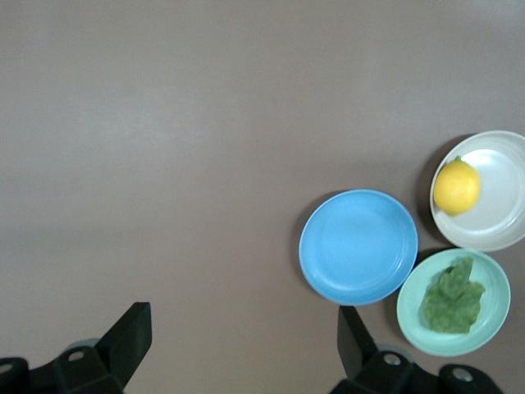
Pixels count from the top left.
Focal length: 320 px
What is the remaining forward travel for the fingers to reach the blue plate at x=358, y=245? -> 37.6 cm more.
What planar move lines the claw up with the lemon, no forward motion? -> Correction is 30.3 cm right and 6.2 cm up.
how far till the fingertips are even with the lemon -> About 32.2 cm along the axis.
Should you shift left or right to be lined up with the blue plate at x=358, y=245? -> Right, no doubt.
